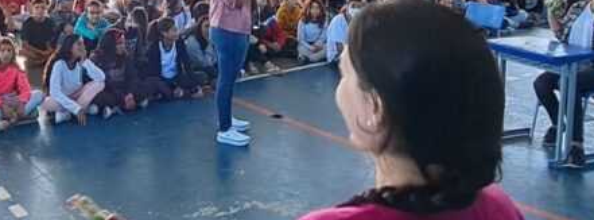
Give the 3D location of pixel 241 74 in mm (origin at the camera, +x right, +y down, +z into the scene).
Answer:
(-537, -346, 8935)

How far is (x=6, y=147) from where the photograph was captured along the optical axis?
642cm

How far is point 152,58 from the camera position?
25.9ft

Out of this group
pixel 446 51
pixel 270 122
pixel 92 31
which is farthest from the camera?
pixel 92 31

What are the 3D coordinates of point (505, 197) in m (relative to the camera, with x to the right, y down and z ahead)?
(0.31, 0.13, 1.31)

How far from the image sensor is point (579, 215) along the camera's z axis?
188 inches

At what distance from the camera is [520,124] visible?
6.76m

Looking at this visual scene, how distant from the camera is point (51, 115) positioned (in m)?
7.18

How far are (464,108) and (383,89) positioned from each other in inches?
4.1

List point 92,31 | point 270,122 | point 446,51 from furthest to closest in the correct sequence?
point 92,31, point 270,122, point 446,51

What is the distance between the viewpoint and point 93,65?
24.4 ft

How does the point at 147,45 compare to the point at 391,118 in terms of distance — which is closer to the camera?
the point at 391,118

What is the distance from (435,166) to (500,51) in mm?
4842

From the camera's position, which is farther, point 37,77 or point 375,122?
point 37,77

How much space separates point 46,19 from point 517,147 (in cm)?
527

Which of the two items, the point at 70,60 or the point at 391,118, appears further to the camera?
the point at 70,60

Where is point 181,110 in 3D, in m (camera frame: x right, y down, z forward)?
(-0.94, 0.00, 7.51)

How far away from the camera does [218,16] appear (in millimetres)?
5862

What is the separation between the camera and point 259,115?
721cm

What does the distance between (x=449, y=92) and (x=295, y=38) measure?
29.0ft

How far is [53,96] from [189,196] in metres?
2.36

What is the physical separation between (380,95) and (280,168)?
4.65 meters

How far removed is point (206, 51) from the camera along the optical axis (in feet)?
28.1
